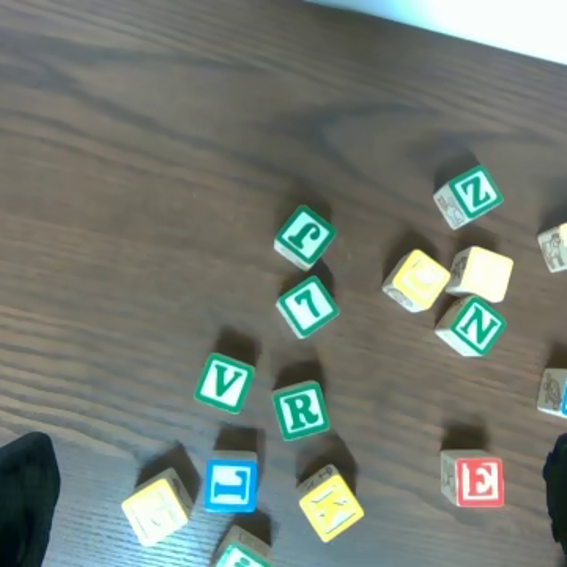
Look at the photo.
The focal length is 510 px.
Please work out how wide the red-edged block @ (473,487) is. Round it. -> 4 cm
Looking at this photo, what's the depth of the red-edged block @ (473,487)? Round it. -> 32 cm
